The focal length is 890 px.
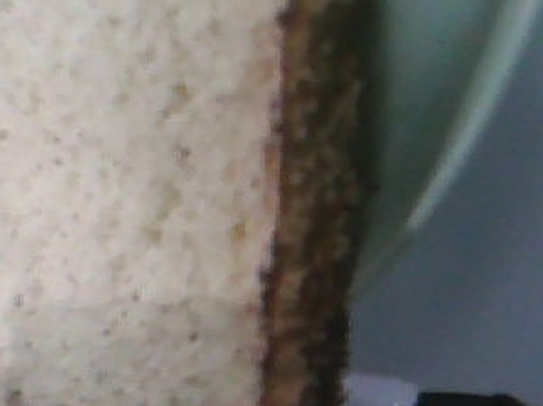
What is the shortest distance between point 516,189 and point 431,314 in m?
0.023

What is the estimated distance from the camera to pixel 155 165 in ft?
0.335

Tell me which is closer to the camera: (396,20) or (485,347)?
(396,20)

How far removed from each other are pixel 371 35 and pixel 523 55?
0.020m

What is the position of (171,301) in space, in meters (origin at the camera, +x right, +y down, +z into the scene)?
(-0.012, 0.012, 0.104)

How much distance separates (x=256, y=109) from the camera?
0.093 m

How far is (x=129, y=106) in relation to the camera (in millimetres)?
103

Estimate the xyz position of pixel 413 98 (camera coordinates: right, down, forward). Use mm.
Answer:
(16, -12, 105)

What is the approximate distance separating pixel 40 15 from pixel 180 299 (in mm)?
39

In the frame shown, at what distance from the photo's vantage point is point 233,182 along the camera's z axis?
0.315ft

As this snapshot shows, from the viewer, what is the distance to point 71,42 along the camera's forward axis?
0.107 meters

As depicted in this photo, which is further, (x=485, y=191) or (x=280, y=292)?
(x=485, y=191)

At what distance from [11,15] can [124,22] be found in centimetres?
2.0

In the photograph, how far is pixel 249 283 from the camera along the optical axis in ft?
0.318

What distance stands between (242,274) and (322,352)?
0.044 feet

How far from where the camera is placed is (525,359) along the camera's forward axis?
0.123m

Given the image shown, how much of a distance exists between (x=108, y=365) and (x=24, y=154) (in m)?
0.030

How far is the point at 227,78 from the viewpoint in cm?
9.4

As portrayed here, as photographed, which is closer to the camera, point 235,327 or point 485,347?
point 235,327

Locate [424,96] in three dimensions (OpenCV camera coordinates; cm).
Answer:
(1.7, -1.2, 10.5)

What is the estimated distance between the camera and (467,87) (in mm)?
104
